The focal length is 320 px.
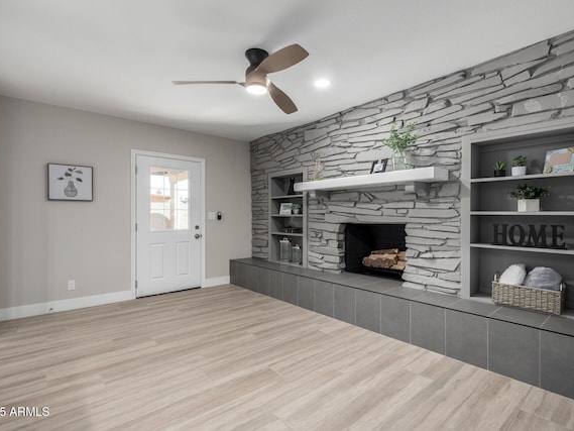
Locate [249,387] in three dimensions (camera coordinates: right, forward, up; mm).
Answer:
(-252, 2212, -1172)

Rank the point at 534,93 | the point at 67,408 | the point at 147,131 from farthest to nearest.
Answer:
the point at 147,131 → the point at 534,93 → the point at 67,408

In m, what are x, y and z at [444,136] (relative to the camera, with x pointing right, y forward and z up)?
(1.51, 3.01, 0.75)

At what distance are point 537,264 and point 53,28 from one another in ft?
13.6

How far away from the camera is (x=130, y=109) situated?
4068 mm

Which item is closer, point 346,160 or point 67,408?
point 67,408

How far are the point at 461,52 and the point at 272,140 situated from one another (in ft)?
10.2

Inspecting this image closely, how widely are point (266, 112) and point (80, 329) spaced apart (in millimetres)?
3166

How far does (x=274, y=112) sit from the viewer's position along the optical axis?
4096 mm

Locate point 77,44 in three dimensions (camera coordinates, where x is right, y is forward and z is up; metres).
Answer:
(-1.62, 2.56, 1.32)

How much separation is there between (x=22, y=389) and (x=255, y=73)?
2721 mm

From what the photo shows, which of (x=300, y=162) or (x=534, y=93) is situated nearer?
(x=534, y=93)

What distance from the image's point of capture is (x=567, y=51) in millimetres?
2264

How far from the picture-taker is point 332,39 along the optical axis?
2.41 m

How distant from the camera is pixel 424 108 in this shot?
3.17 meters

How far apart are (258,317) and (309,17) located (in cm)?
295

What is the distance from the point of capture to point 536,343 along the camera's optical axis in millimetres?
2121

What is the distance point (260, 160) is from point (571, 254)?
425cm

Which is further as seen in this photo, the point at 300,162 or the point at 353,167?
the point at 300,162

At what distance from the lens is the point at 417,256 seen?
3272mm

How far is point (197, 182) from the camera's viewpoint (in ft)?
16.7

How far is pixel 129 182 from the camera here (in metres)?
4.49

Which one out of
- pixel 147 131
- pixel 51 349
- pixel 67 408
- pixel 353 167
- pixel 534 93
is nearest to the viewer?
pixel 67 408
